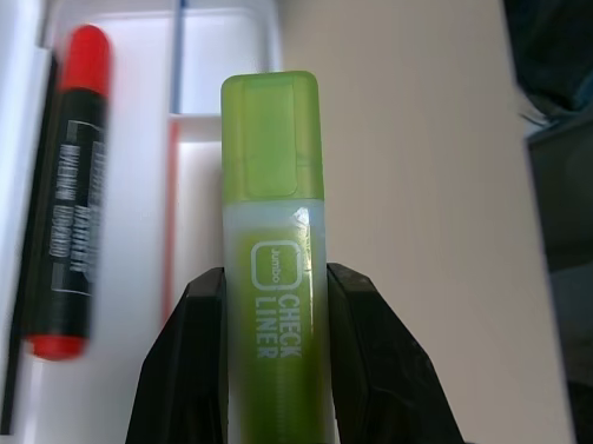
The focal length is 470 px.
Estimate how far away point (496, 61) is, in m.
0.176
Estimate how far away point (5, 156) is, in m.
0.156
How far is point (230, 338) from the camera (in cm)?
10.5
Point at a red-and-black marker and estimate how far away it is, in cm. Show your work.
Pixel: (64, 270)
Endpoints: (43, 189), (101, 195)
Apparent span = √((101 − 43)² + (195 − 189)²) = 58 px
Physical span ≈ 1.9 cm
Distance = focal length × physical span / apparent span = 470 × 1.9 / 58 = 15.4 cm
